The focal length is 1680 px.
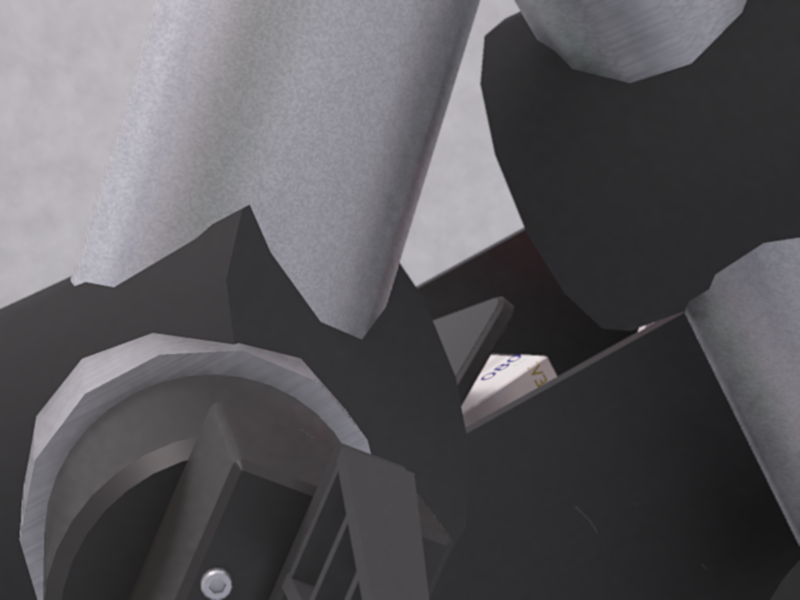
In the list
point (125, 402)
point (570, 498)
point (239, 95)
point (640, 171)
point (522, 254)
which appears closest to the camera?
point (125, 402)

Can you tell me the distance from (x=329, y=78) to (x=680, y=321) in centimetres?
24.1

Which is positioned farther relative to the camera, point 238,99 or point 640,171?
point 640,171

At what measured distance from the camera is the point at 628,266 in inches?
18.31

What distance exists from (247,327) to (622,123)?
5.25 inches

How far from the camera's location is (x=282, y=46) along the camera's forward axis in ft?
1.272

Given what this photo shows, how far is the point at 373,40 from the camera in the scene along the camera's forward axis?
39.2cm

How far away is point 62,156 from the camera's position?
11.617 feet

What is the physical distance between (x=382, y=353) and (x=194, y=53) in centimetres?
8.8

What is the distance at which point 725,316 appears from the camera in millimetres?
476

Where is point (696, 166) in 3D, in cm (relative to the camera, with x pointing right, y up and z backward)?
(7.8, 3.5, -44.3)

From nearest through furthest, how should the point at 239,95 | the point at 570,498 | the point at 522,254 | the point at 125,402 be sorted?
the point at 125,402 → the point at 239,95 → the point at 570,498 → the point at 522,254

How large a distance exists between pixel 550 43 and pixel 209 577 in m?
0.241

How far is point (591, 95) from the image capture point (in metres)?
0.453

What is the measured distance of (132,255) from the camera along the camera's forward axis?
39.5 centimetres

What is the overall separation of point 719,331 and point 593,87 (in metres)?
0.083

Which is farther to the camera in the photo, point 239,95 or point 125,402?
point 239,95

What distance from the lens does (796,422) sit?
0.478 m

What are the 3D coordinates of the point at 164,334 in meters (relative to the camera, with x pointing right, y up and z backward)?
(-0.053, -0.008, -0.375)

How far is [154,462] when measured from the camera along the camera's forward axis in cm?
30.2

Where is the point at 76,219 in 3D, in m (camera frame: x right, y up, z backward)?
(-0.689, 0.172, -3.574)

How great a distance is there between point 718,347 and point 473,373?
0.190 m
